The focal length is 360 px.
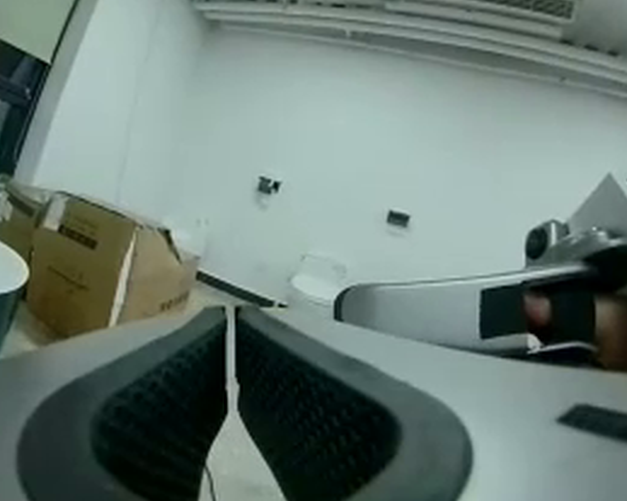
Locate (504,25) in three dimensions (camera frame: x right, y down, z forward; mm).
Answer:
(1571, -1593, 2402)

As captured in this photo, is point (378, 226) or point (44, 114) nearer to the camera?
point (44, 114)

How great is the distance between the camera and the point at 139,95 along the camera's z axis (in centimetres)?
261.9

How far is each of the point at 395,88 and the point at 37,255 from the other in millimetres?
3020

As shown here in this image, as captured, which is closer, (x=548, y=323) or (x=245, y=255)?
(x=548, y=323)

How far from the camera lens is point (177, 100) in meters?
3.164

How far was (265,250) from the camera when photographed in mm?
3342

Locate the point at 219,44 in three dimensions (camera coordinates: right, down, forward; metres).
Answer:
(-0.918, -2.069, 3.220)

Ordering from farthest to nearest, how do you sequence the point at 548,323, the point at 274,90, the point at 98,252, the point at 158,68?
the point at 274,90 → the point at 158,68 → the point at 98,252 → the point at 548,323

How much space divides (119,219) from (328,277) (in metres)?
1.780

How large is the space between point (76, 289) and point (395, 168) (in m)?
2.581

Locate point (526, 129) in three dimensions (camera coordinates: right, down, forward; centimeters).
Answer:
(188.3, -92.2, 296.6)

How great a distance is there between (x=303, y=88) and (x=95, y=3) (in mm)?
1976

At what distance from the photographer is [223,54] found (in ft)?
10.570

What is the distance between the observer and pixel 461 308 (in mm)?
148

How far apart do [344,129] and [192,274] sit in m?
1.857

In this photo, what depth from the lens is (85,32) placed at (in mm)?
1837

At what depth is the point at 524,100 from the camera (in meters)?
2.940

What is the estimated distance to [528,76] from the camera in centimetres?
286.2

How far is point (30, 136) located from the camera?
6.348 feet

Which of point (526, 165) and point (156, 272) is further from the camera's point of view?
point (526, 165)

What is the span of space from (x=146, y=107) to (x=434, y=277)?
9.360 feet

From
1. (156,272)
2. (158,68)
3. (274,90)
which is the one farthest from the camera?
(274,90)
